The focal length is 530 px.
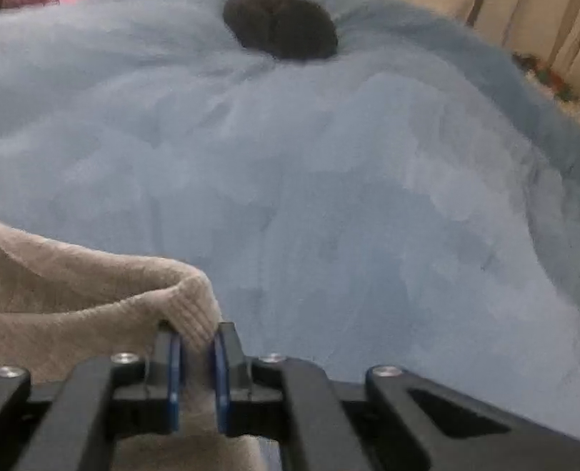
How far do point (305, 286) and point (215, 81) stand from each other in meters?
0.479

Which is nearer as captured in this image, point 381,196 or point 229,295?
point 229,295

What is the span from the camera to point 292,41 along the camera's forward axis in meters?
1.122

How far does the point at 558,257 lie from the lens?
2.809ft

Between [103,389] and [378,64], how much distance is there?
3.522ft

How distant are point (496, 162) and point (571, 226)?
0.879 ft

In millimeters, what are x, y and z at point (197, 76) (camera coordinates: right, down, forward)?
(-141, -250, 798)

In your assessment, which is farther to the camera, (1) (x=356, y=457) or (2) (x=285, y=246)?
(2) (x=285, y=246)

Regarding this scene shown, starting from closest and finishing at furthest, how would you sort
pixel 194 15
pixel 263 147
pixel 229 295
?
pixel 229 295
pixel 263 147
pixel 194 15

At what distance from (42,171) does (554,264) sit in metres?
0.791

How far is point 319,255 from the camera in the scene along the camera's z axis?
467 millimetres

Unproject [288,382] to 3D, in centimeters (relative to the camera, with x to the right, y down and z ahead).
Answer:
(0.0, 2.6, 9.2)

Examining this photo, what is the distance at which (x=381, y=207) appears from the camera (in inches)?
21.80

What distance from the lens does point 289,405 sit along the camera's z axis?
8.2 cm

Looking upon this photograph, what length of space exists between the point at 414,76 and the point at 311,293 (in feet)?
2.518

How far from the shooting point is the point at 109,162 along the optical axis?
513 millimetres

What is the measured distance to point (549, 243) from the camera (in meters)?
0.877

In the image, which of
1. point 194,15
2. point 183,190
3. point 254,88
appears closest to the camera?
point 183,190

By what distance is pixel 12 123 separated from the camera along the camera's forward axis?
0.518m

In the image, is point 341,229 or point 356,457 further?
point 341,229

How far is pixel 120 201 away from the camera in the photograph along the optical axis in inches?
18.14

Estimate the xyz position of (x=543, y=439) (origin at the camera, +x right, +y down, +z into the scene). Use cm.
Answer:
(4.0, 3.1, 7.0)

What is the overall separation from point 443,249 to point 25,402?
479mm
